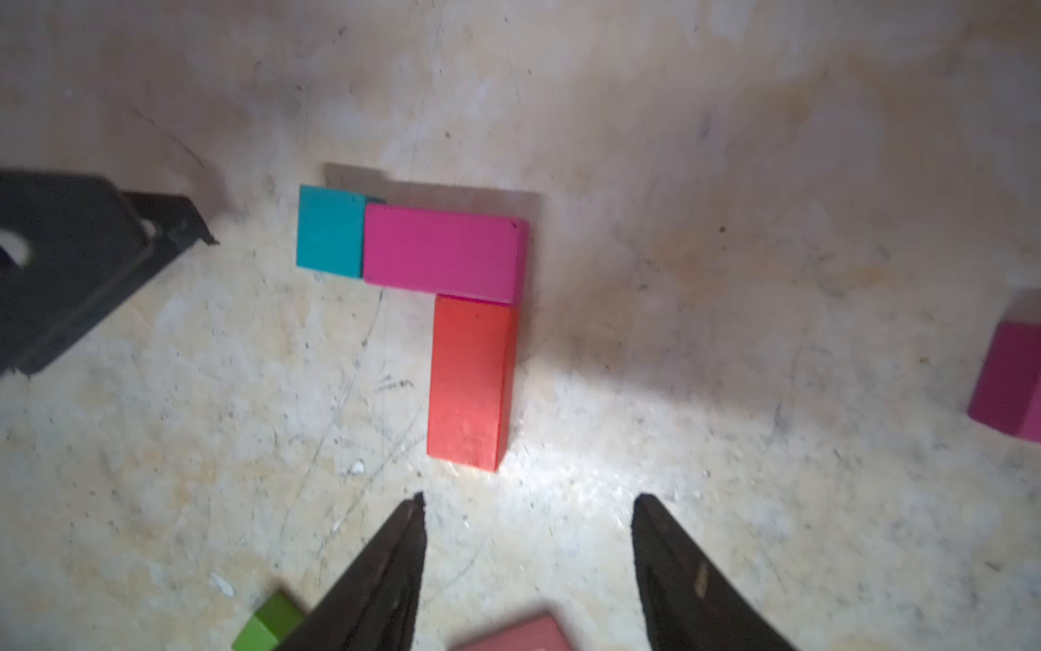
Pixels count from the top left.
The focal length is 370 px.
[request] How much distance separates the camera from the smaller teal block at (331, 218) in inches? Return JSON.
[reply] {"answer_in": 5.6}
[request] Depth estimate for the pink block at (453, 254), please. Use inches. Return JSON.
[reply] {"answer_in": 5.3}
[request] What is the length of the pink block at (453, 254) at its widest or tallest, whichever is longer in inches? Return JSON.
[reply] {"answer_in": 2.5}
